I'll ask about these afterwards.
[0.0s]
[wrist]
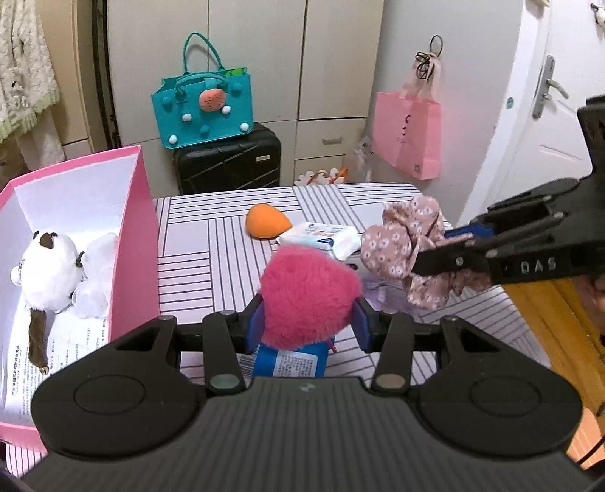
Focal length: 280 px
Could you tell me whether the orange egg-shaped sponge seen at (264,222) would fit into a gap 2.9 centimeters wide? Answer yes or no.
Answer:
no
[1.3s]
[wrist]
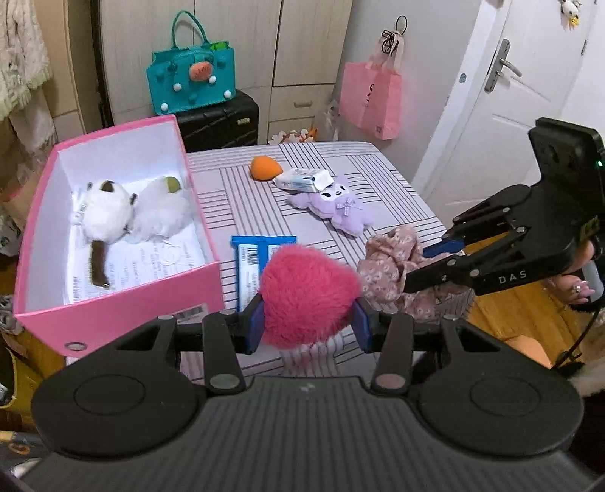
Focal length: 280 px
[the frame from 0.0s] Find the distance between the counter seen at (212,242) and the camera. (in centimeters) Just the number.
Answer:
31.1
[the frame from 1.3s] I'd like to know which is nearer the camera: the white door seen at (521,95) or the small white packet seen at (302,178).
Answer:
small white packet
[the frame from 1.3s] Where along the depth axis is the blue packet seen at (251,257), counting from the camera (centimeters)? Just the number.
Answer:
32.3
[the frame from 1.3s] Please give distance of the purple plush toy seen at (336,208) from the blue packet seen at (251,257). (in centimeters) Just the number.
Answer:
14.1
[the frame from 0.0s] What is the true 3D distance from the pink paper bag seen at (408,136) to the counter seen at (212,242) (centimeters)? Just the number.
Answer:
79.1
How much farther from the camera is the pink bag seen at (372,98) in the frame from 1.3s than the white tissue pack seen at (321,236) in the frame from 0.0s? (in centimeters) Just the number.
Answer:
69.3
